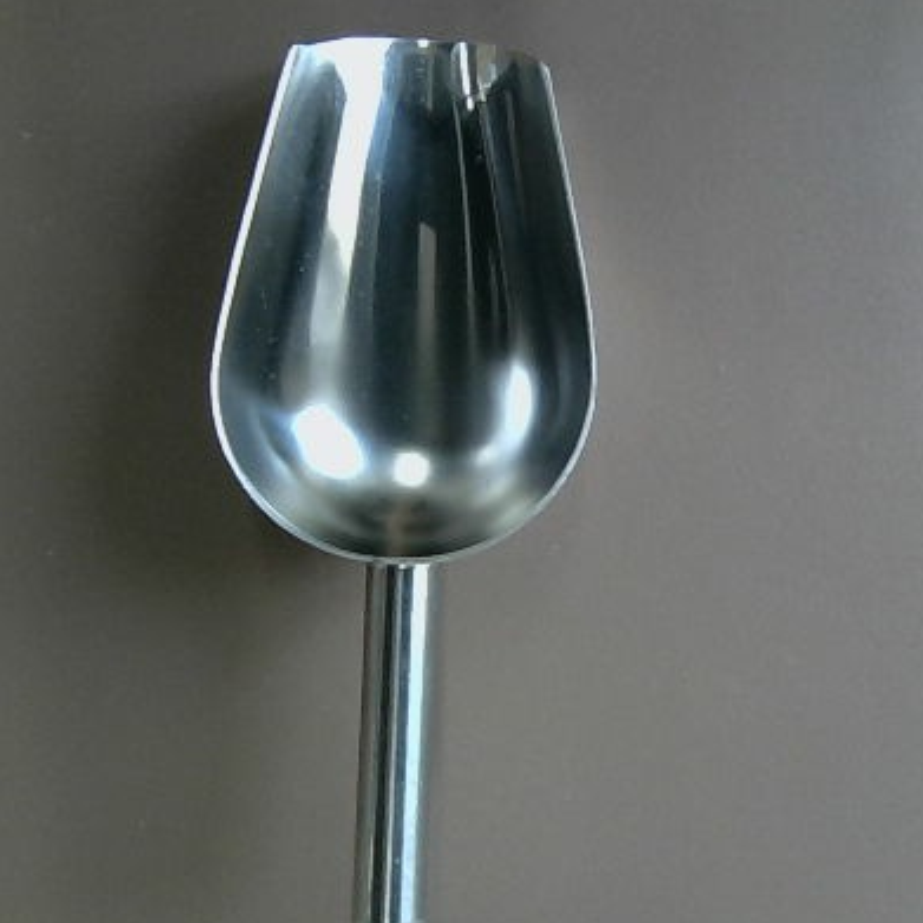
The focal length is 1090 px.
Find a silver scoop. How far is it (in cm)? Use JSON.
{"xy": [404, 400], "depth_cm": 28.9}
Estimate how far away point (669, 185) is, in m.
0.315
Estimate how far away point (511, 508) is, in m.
0.281
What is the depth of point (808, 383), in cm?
32.2
